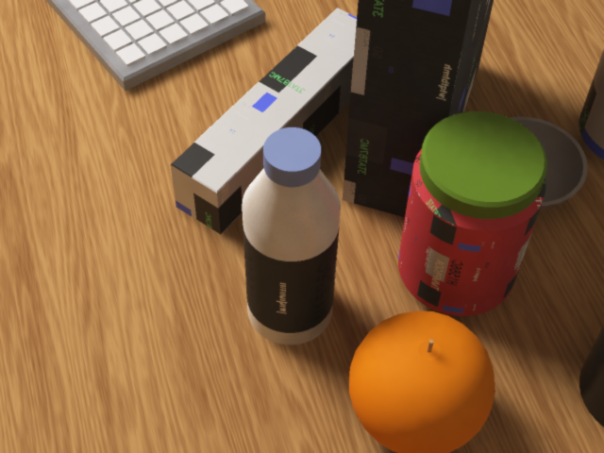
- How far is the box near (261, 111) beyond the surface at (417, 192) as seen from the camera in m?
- 0.104 metres
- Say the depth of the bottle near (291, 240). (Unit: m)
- 0.541 metres
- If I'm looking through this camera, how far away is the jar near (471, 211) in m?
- 0.556 metres
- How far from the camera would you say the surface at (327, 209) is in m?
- 0.544 metres
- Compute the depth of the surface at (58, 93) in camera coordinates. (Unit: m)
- 0.754 metres
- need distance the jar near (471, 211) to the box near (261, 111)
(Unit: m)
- 0.189 metres
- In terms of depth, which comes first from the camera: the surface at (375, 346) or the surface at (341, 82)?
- the surface at (375, 346)
